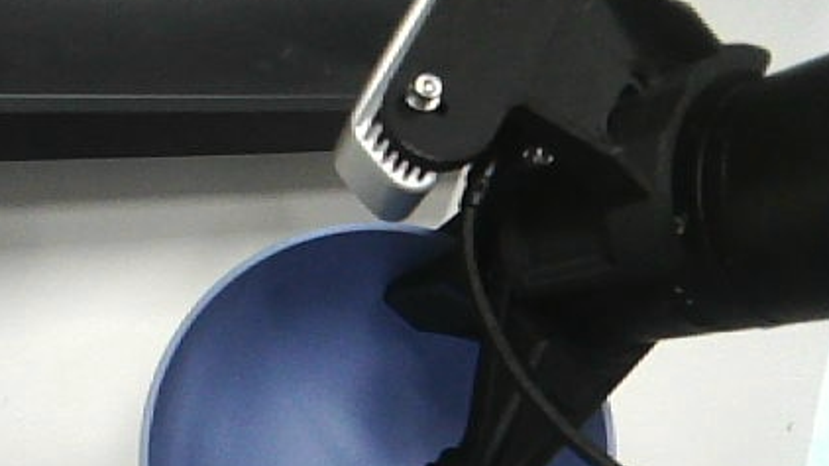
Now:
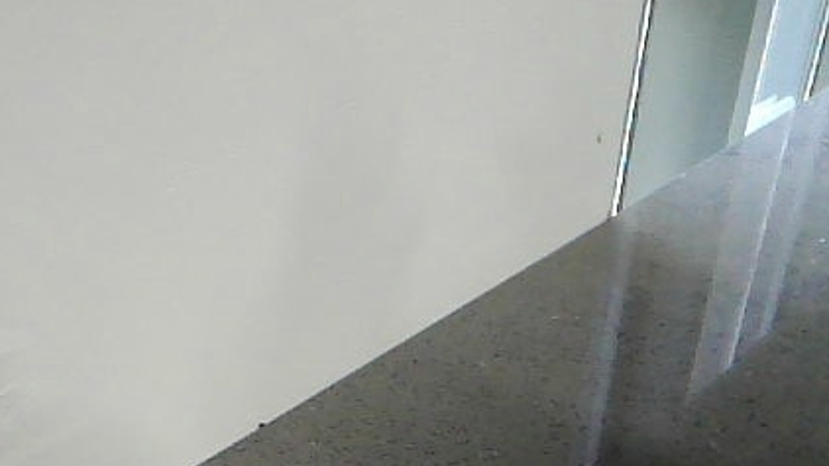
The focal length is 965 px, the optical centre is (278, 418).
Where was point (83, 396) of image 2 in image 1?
out of view
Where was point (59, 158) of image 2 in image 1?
hidden
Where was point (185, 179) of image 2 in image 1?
hidden
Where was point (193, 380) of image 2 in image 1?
out of view
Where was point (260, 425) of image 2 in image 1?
out of view
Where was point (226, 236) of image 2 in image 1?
hidden
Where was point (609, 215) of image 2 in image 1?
out of view
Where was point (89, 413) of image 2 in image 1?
out of view
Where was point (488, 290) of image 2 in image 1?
out of view
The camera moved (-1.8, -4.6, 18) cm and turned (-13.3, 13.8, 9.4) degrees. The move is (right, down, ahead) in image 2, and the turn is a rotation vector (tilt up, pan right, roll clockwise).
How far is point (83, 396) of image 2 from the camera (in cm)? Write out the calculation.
In image 1: out of view, so can't triangulate
Estimated depth: about 39.4 cm
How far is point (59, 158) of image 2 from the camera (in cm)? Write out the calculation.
In image 1: hidden, so can't triangulate
Estimated depth: about 34.5 cm
